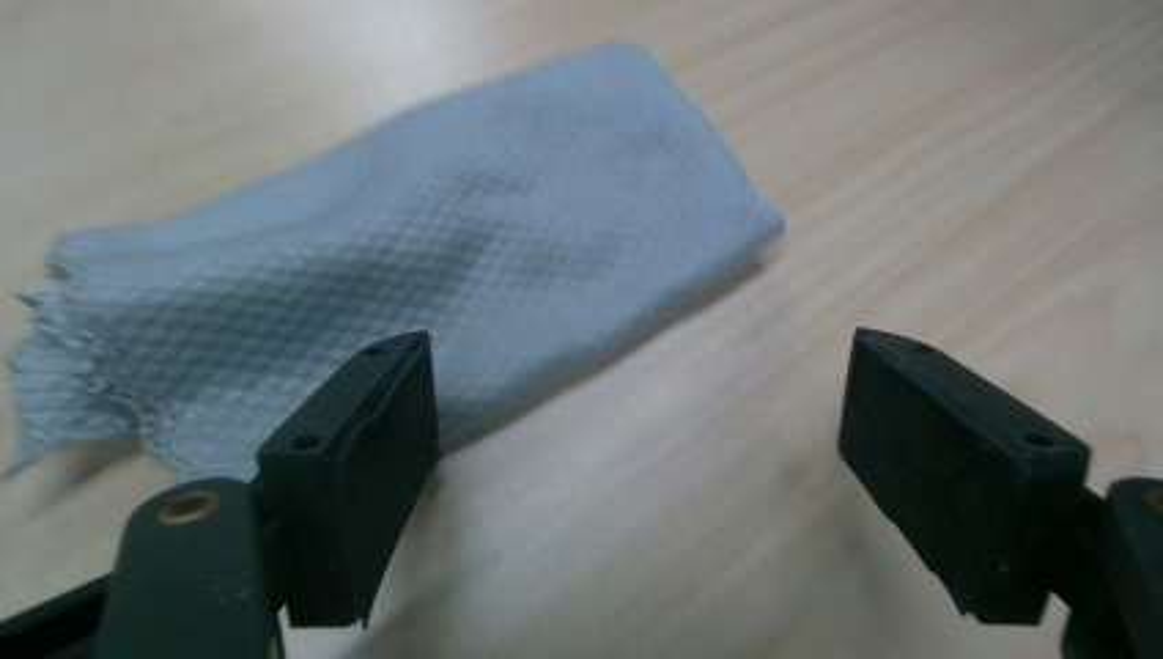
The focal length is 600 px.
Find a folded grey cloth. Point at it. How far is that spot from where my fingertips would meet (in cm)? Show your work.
Where the fingertips would meet: pixel (632, 369), depth ≈ 11.4 cm
Folded grey cloth: pixel (412, 289), depth ≈ 10.5 cm
Forward = object depth - fingertip depth = 10.5 - 11.4 = -0.9 cm
Right of the fingertips ≈ -3.9 cm
Down from the fingertips ≈ -1.4 cm
Straight-line distance = √(forward² + right² + down²) = √((-0.9)² + (-3.9)² + (-1.4)²) = 4.2 cm
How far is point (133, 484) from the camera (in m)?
0.098
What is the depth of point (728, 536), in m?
0.107
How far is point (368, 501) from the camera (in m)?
0.069
